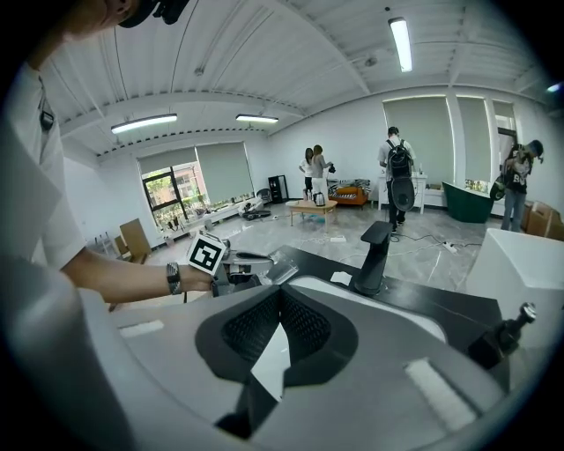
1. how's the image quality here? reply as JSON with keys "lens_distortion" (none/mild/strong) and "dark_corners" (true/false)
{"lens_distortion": "strong", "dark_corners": true}
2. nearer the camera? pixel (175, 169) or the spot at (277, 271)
It's the spot at (277, 271).
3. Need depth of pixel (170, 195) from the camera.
Approximately 3.28 meters.
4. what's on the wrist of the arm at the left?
a dark wristwatch
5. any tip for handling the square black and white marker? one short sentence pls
Hold it by its edges so the printed pattern stays clean and visible to the camera.
